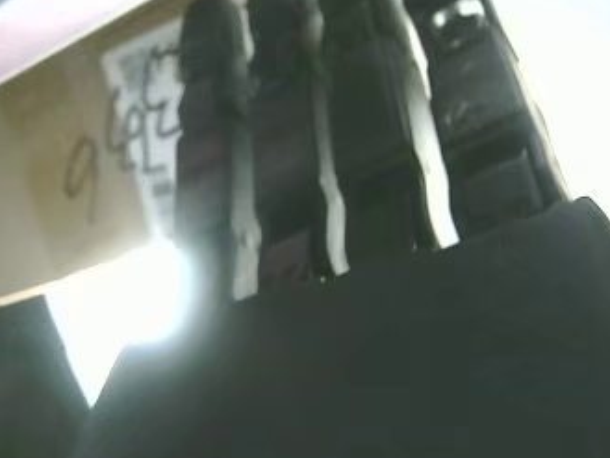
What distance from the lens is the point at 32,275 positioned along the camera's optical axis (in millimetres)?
309

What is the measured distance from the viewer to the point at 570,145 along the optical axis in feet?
1.52

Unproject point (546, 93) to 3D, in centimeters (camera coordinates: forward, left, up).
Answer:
(46.5, -18.1, 10.3)

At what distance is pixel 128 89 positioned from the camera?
0.27 metres

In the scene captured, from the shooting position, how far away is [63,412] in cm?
73.1

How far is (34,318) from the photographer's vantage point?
28.65 inches

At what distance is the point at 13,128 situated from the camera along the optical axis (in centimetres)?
29.9

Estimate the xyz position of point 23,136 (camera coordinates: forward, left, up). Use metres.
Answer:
(0.297, 0.142, 0.047)

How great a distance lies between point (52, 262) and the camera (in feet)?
0.99

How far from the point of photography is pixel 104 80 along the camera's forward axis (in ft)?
0.89

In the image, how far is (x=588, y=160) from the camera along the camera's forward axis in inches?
18.07
